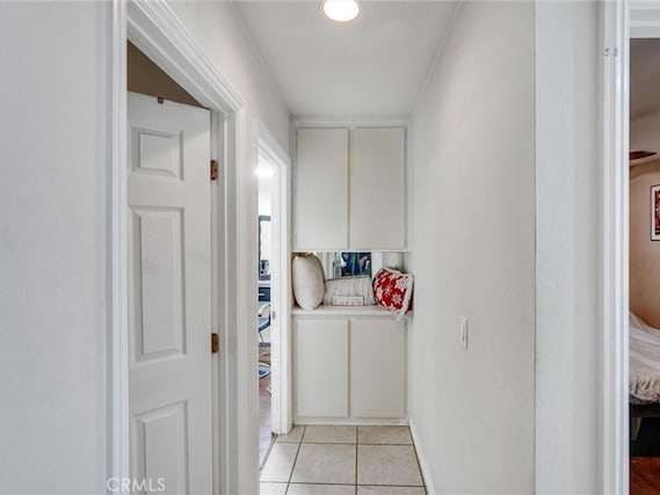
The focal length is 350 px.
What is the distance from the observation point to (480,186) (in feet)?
4.03

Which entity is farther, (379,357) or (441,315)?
(379,357)

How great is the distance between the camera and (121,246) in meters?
0.76

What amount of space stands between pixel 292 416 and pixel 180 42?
266 cm

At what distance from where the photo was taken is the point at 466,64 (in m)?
1.39

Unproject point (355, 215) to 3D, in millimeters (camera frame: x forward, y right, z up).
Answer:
(2851, 207, 262)

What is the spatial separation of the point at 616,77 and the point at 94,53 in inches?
45.8

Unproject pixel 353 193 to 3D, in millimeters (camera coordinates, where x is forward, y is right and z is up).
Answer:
(2848, 188, 439)

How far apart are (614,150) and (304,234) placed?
7.27ft

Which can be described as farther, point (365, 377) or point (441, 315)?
point (365, 377)

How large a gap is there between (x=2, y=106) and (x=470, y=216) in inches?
51.6

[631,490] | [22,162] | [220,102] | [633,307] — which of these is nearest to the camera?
[22,162]

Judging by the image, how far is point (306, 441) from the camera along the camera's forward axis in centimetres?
261

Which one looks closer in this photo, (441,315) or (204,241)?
(204,241)

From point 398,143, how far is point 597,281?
2.18 meters

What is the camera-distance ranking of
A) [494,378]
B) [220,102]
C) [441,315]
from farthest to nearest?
1. [441,315]
2. [220,102]
3. [494,378]

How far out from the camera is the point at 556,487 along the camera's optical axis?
0.87 m

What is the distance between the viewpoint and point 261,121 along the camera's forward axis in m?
1.93

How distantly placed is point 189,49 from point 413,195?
1.92 meters

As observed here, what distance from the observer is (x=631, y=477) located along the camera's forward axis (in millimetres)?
2266

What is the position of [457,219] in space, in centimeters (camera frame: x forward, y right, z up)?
(151, 55, 12)

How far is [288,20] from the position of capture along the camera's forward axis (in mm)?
1565

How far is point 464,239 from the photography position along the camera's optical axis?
1.42 metres
